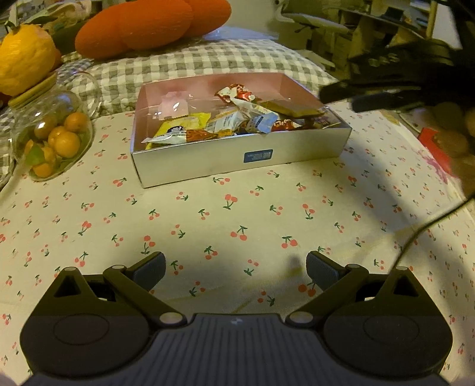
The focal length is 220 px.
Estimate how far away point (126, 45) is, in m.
0.290
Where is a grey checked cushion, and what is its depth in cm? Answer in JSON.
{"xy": [193, 63], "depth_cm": 32.5}
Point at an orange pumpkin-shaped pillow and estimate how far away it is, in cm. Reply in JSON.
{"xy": [148, 25], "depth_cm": 26.0}
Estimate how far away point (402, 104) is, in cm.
15.8
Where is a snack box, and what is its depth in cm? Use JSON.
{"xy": [190, 161], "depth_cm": 20.7}
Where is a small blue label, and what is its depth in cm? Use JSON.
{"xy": [257, 156], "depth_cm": 22.5}
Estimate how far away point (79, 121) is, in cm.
23.8
